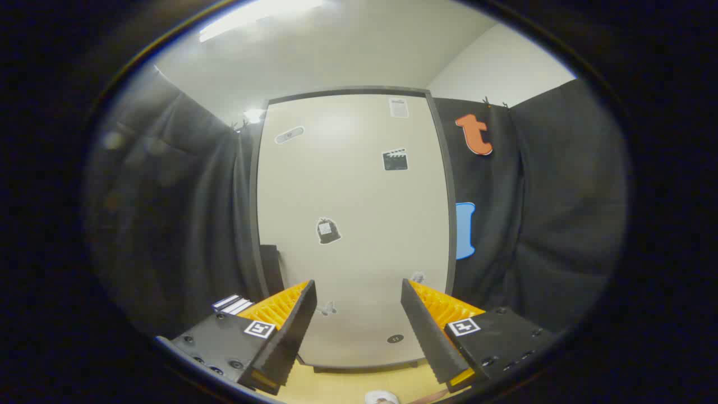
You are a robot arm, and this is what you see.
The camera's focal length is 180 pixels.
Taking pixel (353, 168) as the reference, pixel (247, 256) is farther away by forty-nine centimetres.
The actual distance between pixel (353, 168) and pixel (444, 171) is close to sixteen centimetres.
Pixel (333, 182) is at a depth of thirty centimetres.
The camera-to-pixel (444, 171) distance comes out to thirty centimetres.
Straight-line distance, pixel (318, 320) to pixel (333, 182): thirty centimetres.
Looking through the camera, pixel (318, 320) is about twenty-nine centimetres away.
